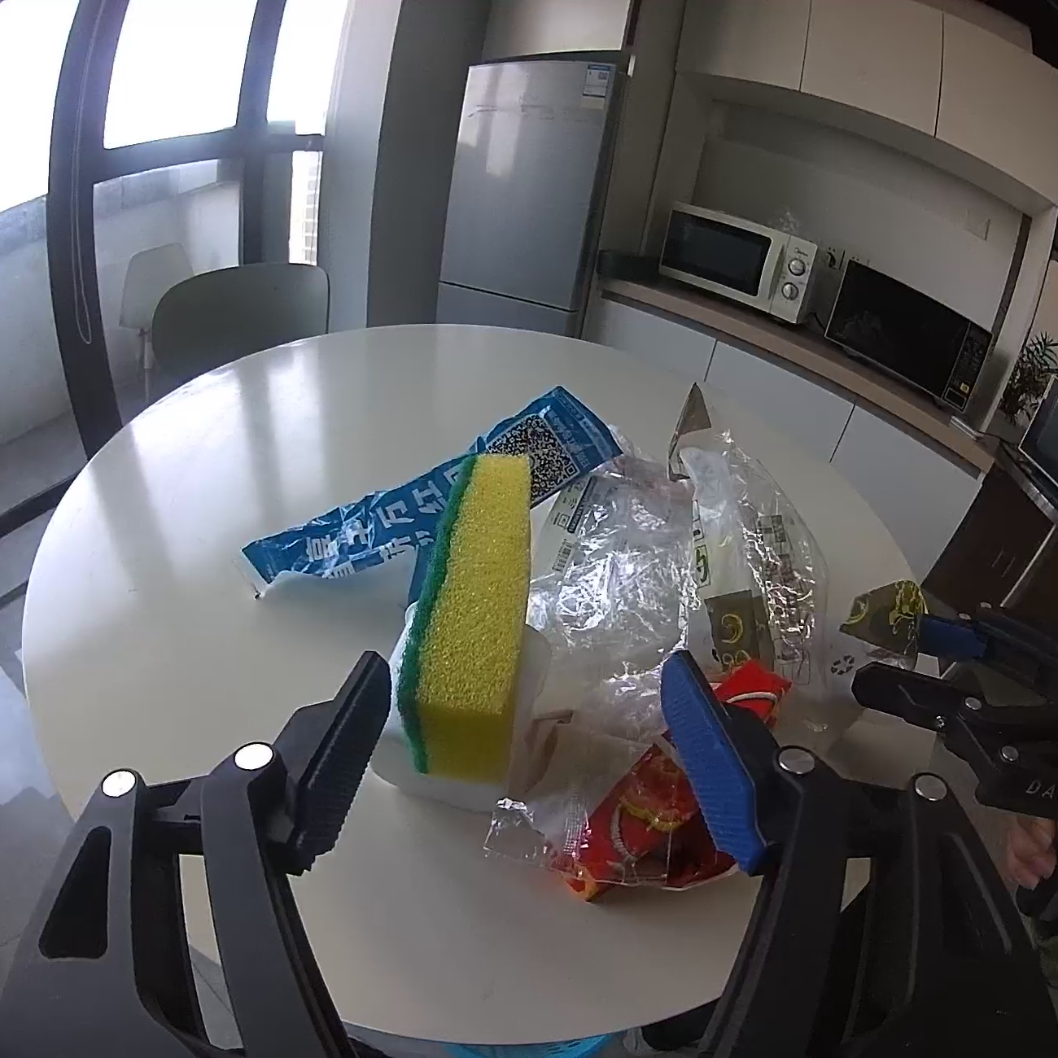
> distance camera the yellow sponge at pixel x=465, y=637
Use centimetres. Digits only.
11.1
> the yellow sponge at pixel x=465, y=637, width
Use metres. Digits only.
0.025
